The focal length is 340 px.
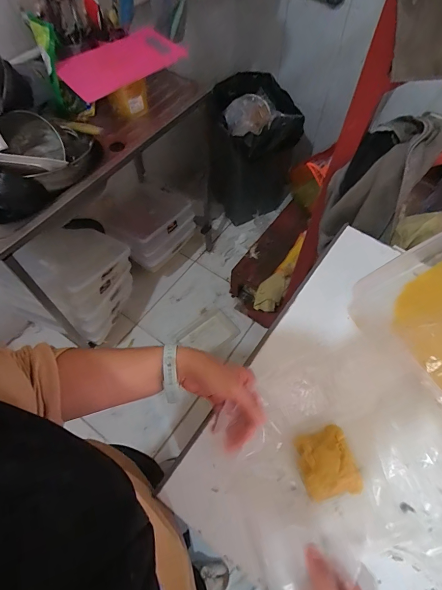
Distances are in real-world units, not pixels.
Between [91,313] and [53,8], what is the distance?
2.741ft

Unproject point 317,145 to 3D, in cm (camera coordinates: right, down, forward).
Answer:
(46.6, -71.9, 162.0)

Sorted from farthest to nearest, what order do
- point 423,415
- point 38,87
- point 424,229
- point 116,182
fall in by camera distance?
point 116,182 → point 38,87 → point 424,229 → point 423,415

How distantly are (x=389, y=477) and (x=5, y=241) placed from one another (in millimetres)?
800

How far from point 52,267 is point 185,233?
0.539 m

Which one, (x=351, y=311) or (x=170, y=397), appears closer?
(x=170, y=397)

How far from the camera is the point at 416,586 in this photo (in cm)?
37.2

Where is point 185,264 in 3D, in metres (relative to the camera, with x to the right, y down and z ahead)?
(-0.168, -0.146, 1.588)

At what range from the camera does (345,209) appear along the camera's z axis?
66.3 centimetres

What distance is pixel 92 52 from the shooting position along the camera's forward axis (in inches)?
33.22

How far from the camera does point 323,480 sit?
38.6 centimetres

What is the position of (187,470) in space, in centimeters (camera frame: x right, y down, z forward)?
(-4.3, 22.4, 42.8)

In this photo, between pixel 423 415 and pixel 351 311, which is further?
pixel 351 311

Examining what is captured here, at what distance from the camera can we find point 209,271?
1563mm

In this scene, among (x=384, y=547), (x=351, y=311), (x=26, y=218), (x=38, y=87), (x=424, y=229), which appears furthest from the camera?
(x=38, y=87)

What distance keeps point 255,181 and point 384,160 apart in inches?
40.18

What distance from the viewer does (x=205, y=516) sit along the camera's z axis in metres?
0.405

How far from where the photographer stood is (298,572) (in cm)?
37.0

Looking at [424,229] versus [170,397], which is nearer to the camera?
[170,397]

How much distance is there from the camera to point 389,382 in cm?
42.9

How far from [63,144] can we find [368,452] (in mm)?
870

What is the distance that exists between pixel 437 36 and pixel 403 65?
0.047 metres

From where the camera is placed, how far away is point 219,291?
150.5 centimetres
